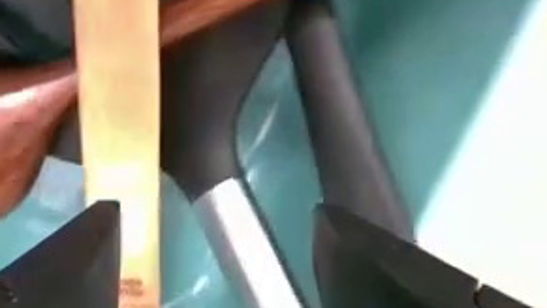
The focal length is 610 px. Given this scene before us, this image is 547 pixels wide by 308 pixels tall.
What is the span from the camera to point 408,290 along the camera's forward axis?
7.7 cm

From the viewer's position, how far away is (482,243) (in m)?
0.269

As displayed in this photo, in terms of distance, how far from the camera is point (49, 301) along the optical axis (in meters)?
0.066

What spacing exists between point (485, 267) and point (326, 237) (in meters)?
0.194

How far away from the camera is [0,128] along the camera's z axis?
0.541 ft

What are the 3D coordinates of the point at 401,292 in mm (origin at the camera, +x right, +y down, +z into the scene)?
(15, 17, 78)

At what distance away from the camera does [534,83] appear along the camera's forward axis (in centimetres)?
24.8

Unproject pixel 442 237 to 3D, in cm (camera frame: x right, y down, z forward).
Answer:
(6.6, 3.4, 26.3)

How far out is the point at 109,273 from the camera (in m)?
0.092

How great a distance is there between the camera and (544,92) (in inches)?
9.88

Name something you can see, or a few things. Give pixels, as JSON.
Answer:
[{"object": "wooden spoon", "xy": [119, 36]}]

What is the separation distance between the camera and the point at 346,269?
0.303ft
